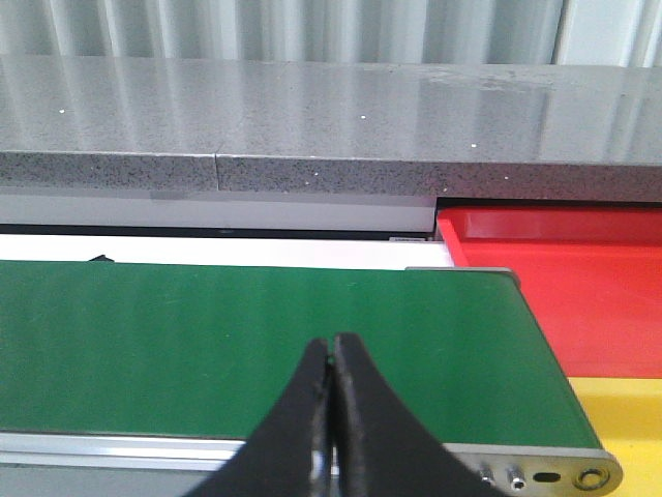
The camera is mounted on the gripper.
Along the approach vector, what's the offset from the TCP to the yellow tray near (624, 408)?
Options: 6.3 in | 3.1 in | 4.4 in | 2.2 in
6.3 in
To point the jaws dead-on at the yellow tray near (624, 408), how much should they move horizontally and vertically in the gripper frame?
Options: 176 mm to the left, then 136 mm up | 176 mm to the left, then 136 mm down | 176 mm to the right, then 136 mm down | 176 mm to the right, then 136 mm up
176 mm to the right, then 136 mm down
